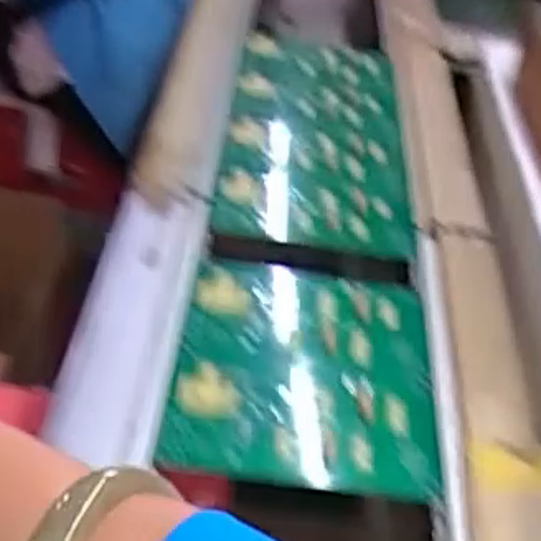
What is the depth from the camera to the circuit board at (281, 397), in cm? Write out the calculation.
Edges: (161, 417), (439, 458)
Physical size across the line of sight ≈ 14.7 cm
Apparent size = sqrt((439 - 161)^2 + (458 - 417)^2) = 281 px
Focal length ≈ 930 px
Depth = focal length * physical size / apparent size = 930 * 14.7 / 281 = 48.7 cm
